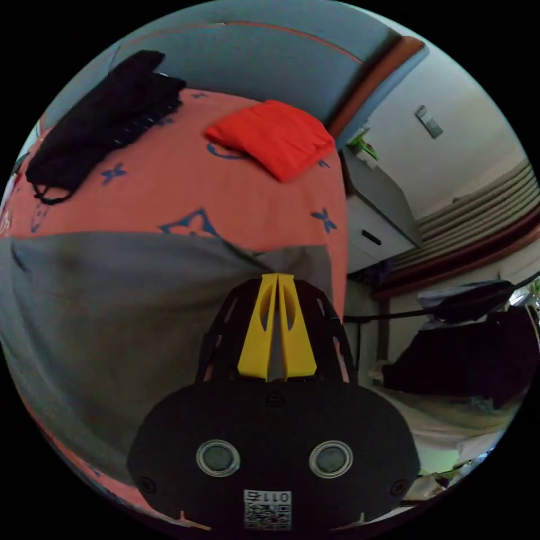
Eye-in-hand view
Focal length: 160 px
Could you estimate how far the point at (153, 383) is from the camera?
The point at (153, 383) sits about 10.9 cm away.
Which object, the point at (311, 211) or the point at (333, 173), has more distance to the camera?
the point at (333, 173)
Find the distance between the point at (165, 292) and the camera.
13.8 cm, roughly.
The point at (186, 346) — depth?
Depth: 13.4 cm.
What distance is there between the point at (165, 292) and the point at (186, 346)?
Around 5.7 cm.
